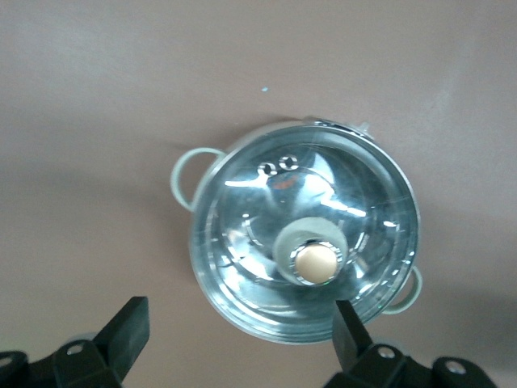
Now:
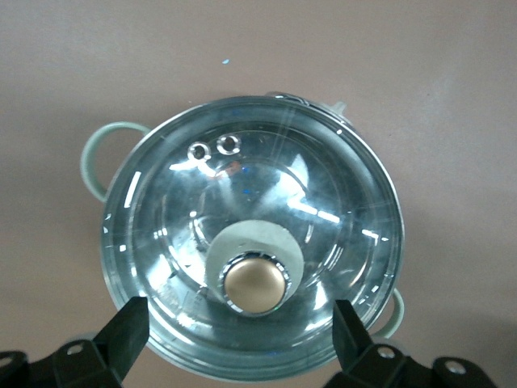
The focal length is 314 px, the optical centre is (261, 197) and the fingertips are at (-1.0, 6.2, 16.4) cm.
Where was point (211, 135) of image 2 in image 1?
[270, 154]
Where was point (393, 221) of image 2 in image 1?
[410, 212]
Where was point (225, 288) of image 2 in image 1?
[296, 267]
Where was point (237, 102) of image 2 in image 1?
[289, 129]
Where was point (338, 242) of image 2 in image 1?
[364, 231]
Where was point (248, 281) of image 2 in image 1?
[313, 261]
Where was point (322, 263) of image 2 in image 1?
[353, 247]
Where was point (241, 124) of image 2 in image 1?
[292, 144]
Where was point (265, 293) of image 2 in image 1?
[325, 268]
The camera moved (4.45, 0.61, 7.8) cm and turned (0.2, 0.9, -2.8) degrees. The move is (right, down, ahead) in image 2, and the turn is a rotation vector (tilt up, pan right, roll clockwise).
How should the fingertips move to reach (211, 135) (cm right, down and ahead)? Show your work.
Same point in image 1: (270, 154)
Lens distortion: small
Corrected for the turn = (270, 154) rotated by (-0.2, -0.9, 2.8) degrees = (267, 156)
Disparity in x = 267 - 211 = 56 px
Pixels from centre = 267 - 261 = 6 px
Depth = (focal length · move right - pixels from centre · move ahead) / disparity = (314 · 4.45 - 6 · 7.8) / 56 = (1397.3 - 46.8) / 56 = 1350.5 / 56 = 24.1 cm
Right of the camera = (x - centre x) · depth / focal length = (211 - 261) · 24.1 / 314 = -3.8 cm
Down from the camera = (y - centre y) · depth / focal length = (135 - 197) · 24.1 / 314 = -4.8 cm
Offset = (right, down, depth) - fingertips = (-3.8, -4.8, 24.1) - (-1.0, 6.2, 16.4) = (-2.8, -11.0, 7.7) cm
If I closed now, would that point be between the fingertips? no
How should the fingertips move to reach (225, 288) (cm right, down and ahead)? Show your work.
Same point in image 1: (296, 267)
Lens distortion: small
Corrected for the turn = (296, 267) rotated by (-0.2, -0.9, 2.8) degrees = (288, 270)
Disparity in x = 288 - 225 = 63 px
Pixels from centre = 288 - 261 = 27 px
Depth = (focal length · move right - pixels from centre · move ahead) / disparity = (314 · 4.45 - 27 · 7.8) / 63 = (1397.3 - 210.6) / 63 = 1186.7 / 63 = 18.8 cm
Right of the camera = (x - centre x) · depth / focal length = (225 - 261) · 18.8 / 314 = -2.2 cm
Down from the camera = (y - centre y) · depth / focal length = (288 - 197) · 18.8 / 314 = 5.4 cm
Offset = (right, down, depth) - fingertips = (-2.2, 5.4, 18.8) - (-1.0, 6.2, 16.4) = (-1.2, -0.8, 2.4) cm
If I closed now, would that point be between the fingertips? no
